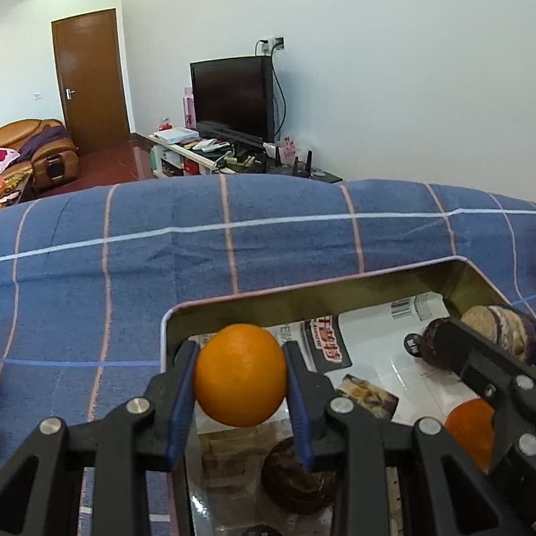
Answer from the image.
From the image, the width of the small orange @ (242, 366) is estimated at 0.032 metres.
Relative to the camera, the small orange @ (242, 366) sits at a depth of 0.096 metres.
